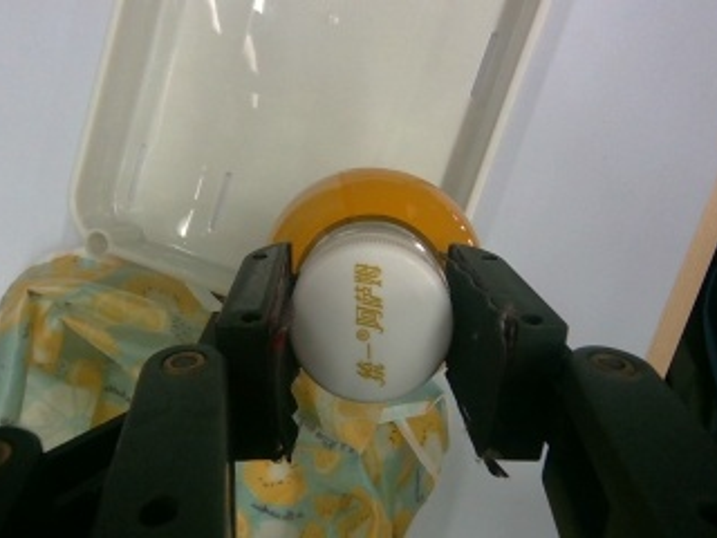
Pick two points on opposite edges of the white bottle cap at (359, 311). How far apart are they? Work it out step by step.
Physical span ≈ 3.0 cm
Edges: (294, 311), (451, 311)
Span in pixels = 451 − 294 = 157 px
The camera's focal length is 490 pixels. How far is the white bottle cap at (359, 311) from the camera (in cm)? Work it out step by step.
Distance from the camera = focal length × physical span ÷ span in pixels = 490 × 3.0 ÷ 157 = 9.4 cm
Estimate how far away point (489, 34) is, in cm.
25.9
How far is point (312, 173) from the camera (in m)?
0.279
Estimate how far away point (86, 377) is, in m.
0.221
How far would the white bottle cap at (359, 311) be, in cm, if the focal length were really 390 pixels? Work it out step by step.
Distance from the camera = focal length × physical span ÷ span in pixels = 390 × 3.0 ÷ 157 = 7.5 cm
